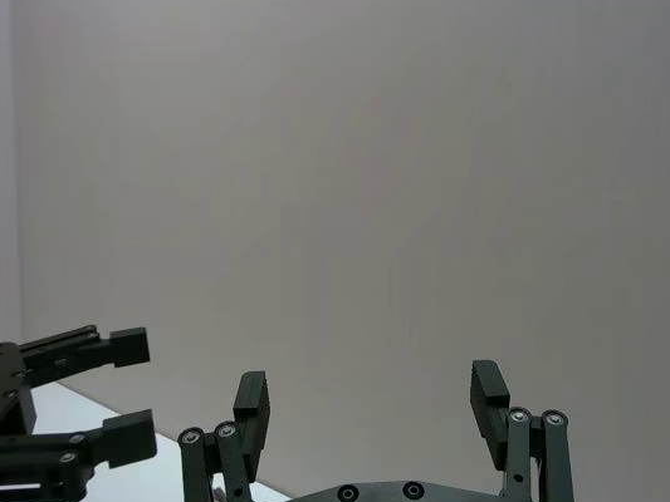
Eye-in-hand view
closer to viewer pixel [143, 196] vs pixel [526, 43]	Pixel [526, 43].
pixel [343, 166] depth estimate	0.367 m.
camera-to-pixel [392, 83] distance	0.330 m.
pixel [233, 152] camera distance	0.449 m.
